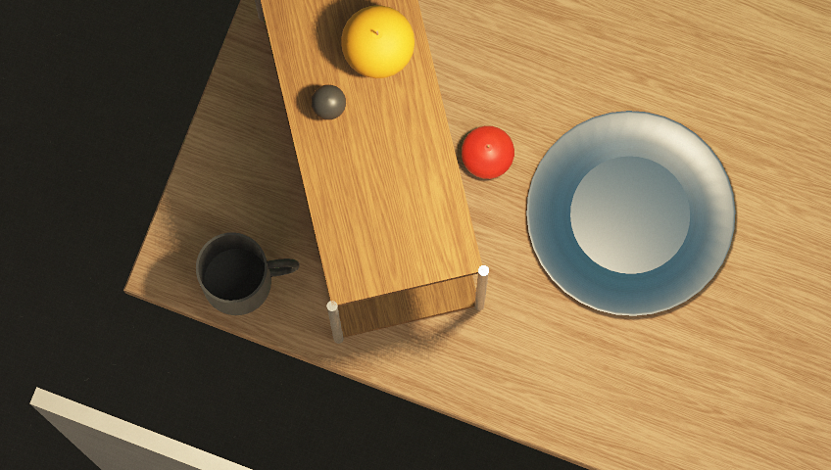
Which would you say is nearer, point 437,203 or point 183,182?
point 437,203

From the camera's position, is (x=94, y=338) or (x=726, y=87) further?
(x=94, y=338)

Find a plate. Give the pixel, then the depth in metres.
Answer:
[631, 212], 3.742 metres

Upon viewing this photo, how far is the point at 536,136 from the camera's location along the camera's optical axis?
12.342 ft

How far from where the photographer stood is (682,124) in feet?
12.286

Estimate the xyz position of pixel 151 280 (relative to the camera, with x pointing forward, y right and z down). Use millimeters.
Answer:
(3733, -318, 55)

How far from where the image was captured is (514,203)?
12.297ft

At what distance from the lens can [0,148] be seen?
15.159 feet

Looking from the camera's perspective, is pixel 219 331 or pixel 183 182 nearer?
pixel 183 182

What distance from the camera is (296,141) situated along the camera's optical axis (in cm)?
348.6

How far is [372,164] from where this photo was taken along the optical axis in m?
3.482

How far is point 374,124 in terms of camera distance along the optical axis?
3489 millimetres

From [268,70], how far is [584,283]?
46.4 centimetres

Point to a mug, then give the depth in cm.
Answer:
(237, 273), 373.0 cm

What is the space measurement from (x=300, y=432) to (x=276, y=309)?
84.5 centimetres

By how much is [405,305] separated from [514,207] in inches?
7.12

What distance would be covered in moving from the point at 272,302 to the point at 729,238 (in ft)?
1.815

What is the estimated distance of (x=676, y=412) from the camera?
3705mm

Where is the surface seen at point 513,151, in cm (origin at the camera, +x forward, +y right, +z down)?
(372.2, 11.8, -10.0)
